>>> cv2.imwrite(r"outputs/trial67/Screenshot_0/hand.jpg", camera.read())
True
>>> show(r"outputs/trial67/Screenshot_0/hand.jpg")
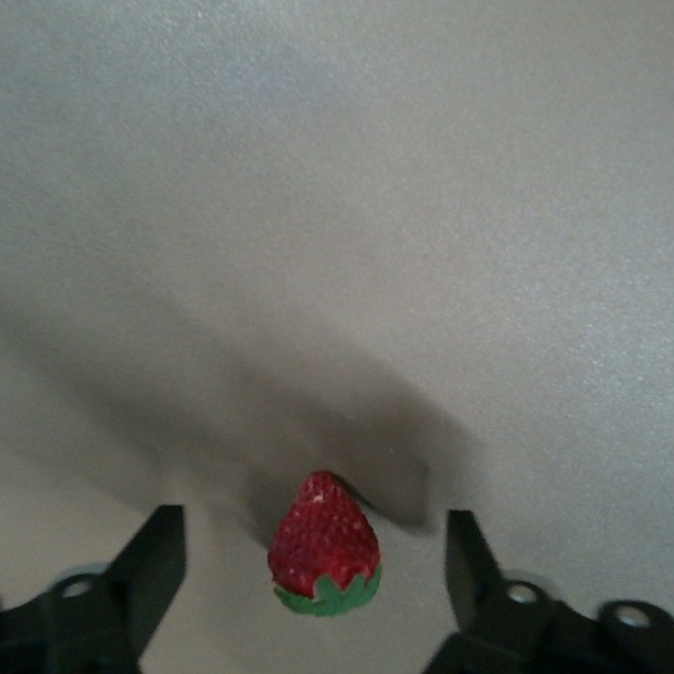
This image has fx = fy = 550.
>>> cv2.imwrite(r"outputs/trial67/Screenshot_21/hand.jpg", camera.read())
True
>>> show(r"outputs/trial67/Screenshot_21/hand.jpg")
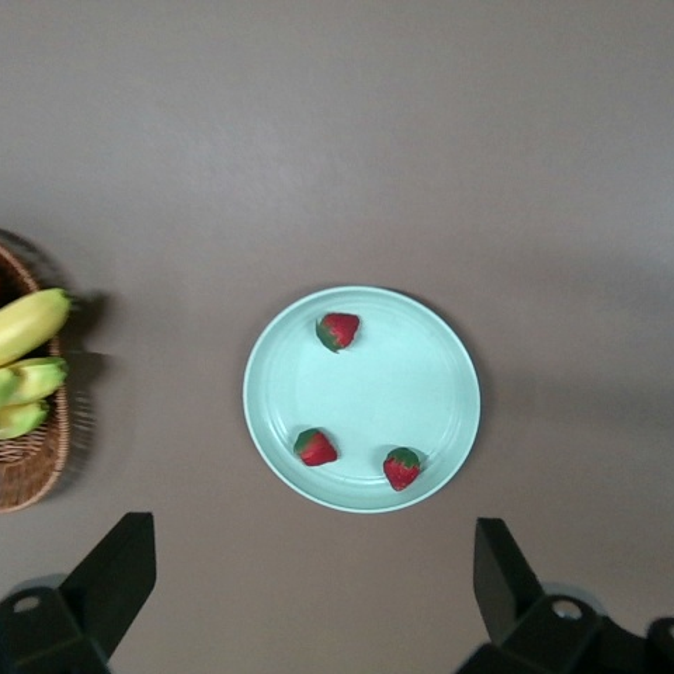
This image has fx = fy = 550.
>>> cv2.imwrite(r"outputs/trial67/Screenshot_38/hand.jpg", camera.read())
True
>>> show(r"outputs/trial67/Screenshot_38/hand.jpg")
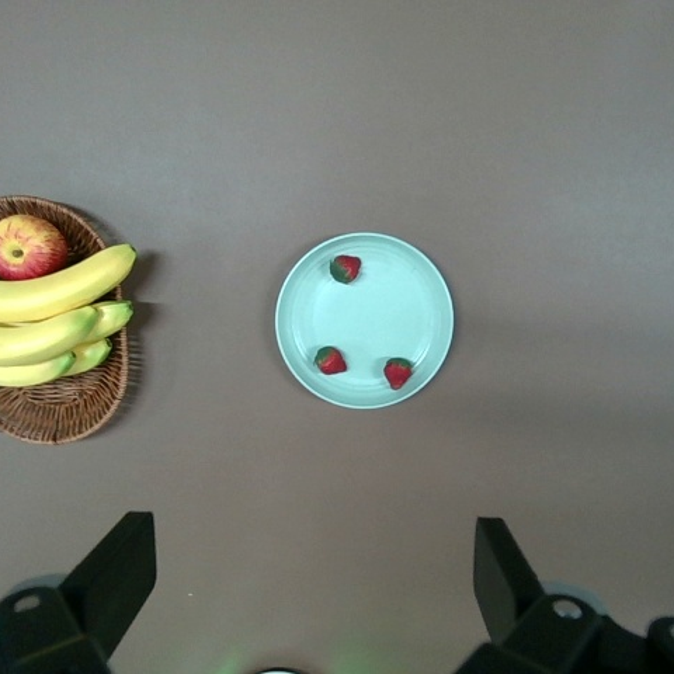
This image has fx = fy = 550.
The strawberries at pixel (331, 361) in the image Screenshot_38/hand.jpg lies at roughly 614 mm from the camera.
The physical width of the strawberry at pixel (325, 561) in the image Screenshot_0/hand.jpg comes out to 28 mm.
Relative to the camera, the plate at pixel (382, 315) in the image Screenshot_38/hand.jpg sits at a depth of 628 mm.
